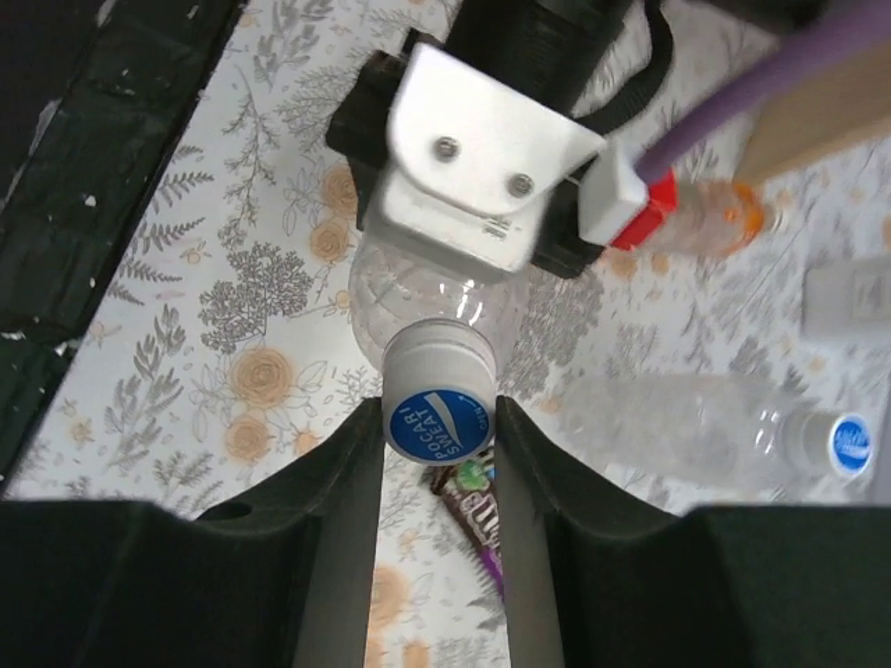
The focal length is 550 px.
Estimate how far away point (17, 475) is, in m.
0.320
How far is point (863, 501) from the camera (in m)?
0.548
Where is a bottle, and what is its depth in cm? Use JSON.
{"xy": [731, 432], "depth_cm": 28.7}
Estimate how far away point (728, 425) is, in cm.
29.0
